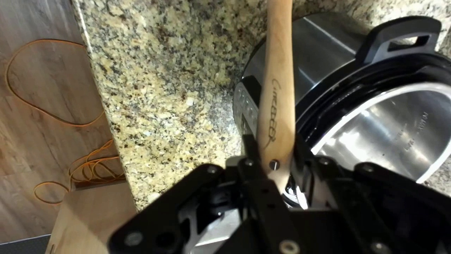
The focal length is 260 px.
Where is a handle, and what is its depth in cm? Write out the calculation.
Location: (420, 26)
Edges: (394, 20), (400, 55)
Apparent size = √((400 - 394)² + (55 - 20)²) = 36 px
Real size ≈ 3.3 cm
Distance = focal length · real size / apparent size = 260 · 3.3 / 36 = 23.8 cm
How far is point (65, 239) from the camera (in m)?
1.246
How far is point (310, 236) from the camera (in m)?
0.084
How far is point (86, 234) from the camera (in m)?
1.270
